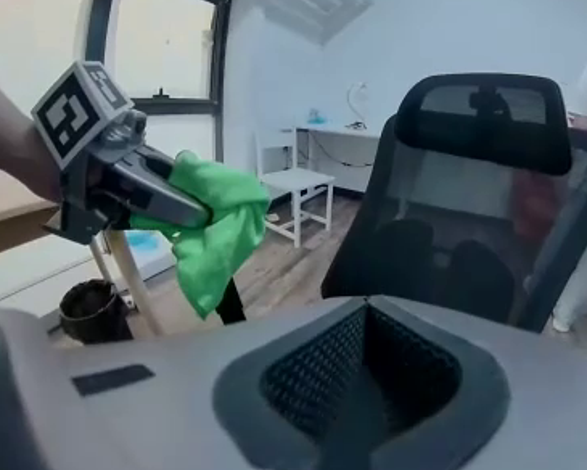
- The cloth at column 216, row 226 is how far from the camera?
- 25.1 cm
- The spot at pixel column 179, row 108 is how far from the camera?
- 161.2 cm
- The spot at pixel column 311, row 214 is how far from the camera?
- 214.1 cm
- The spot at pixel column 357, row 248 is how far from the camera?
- 59.1 cm
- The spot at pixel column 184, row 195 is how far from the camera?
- 24.0 cm
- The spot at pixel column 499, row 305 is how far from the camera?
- 32.7 cm
